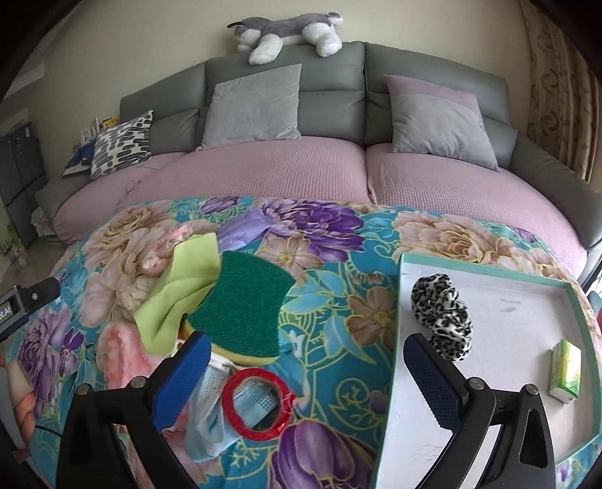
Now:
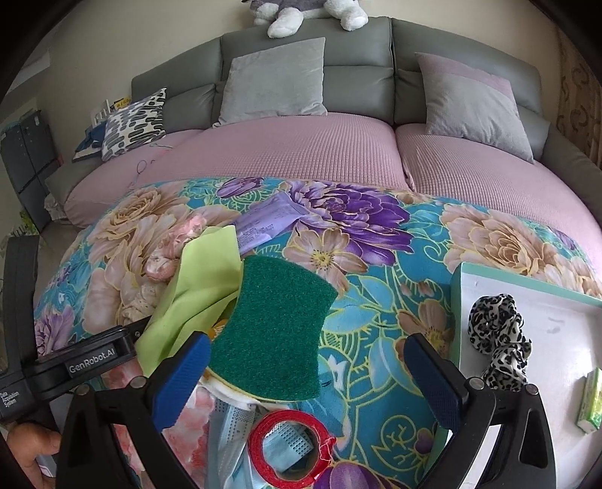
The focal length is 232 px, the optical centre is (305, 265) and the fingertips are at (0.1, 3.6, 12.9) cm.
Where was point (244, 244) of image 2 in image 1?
[223, 249]
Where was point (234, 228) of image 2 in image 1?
[215, 235]
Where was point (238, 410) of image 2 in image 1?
[215, 370]
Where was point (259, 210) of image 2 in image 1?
[235, 222]
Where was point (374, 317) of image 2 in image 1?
[328, 301]
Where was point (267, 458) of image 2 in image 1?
[239, 414]
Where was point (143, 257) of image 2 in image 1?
[137, 262]
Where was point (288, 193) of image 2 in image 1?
[261, 209]
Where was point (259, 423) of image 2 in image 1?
[230, 380]
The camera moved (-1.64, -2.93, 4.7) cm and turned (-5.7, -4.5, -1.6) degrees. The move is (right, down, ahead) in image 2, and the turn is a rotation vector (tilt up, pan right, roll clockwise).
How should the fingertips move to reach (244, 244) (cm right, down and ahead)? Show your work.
Match in image 1: (223, 249)
Lens distortion: small
With the camera's turn undone = (223, 249) rotated by (5.7, 4.5, 1.6) degrees = (243, 224)
Disparity in y = 224 - 244 = -20 px
Pixels from centre = 224 - 265 = -41 px
Depth = (focal length * move down - pixels from centre * move ahead) / disparity = (232 * (-2.93) - (-41) * 4.7) / (-20) = (-679.76 - (-192.7)) / (-20) = -487.06 / (-20) = 24.4 cm
Right of the camera = (x - centre x) * depth / focal length = (244 - 305) * 24.4 / 232 = -6.4 cm
Down from the camera = (y - centre y) * depth / focal length = (244 - 265) * 24.4 / 232 = -2.2 cm
From the fingertips = (right, down, depth) - fingertips = (-6.4, -2.2, 24.4) - (0.1, 3.6, 12.9) = (-6.5, -5.8, 11.5) cm
Between the fingers? no
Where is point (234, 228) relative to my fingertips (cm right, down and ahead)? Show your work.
Match in image 1: (215, 235)
Lens distortion: too large to triangulate
Depth ≈ 21.6 cm
Right of the camera ≈ -6.9 cm
Down from the camera ≈ -3.6 cm
From the fingertips = (right, down, depth) - fingertips = (-6.9, -3.6, 21.6) - (0.1, 3.6, 12.9) = (-7.0, -7.2, 8.7) cm
Between the fingers? no
